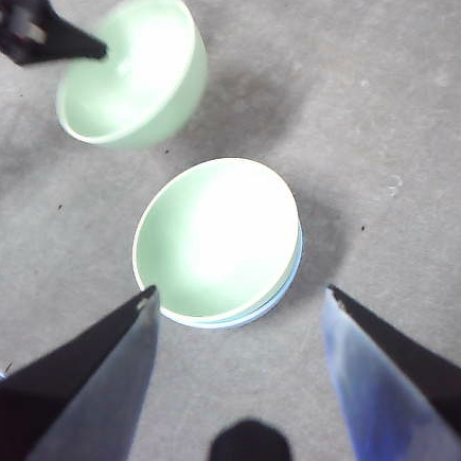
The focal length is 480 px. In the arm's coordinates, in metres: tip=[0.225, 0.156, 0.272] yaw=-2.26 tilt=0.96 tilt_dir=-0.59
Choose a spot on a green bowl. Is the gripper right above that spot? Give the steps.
Green bowl: pixel (129, 100)
Where the gripper would land: (288, 435)
Offset right in the image ≈ -0.141 m
Offset up in the image ≈ 0.297 m
Image right, in the arm's axes = (cos(yaw), sin(yaw)) = (cos(-2.26), sin(-2.26)) = (-0.636, -0.772)
Image up, in the arm's axes = (-sin(yaw), cos(yaw)) = (0.772, -0.636)
Move = offset right × image right + offset up × image up = -0.141 × (-0.636, -0.772) + 0.297 × (0.772, -0.636) = (0.319, -0.080) m
New position = tip + move = (0.225, 0.156) + (0.319, -0.080) = (0.544, 0.076) m
Distance to move = √(0.319² + (-0.080)²) = 0.329 m
Lined up (within 0.02 m)? 0.329 ≥ 0.02, so no
